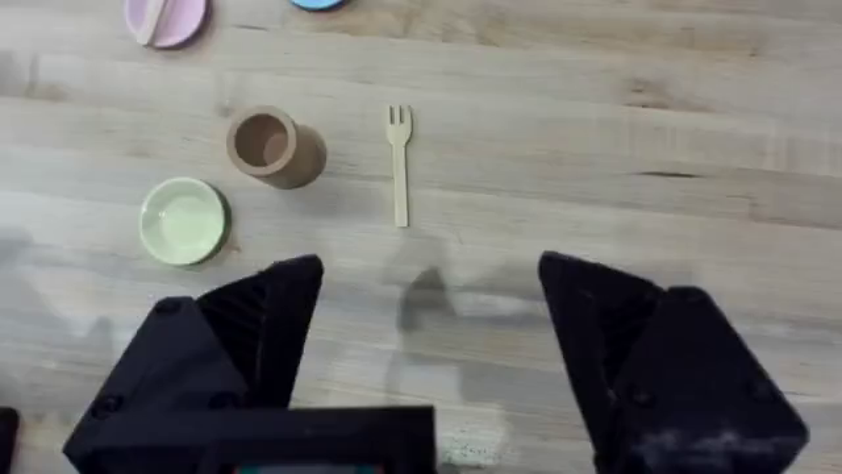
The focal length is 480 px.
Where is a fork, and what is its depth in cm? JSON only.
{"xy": [399, 112], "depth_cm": 43.6}
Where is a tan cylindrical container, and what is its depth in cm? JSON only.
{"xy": [282, 169], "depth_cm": 38.8}
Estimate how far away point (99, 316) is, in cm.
43.8
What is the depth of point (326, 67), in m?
0.447
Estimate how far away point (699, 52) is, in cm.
42.6
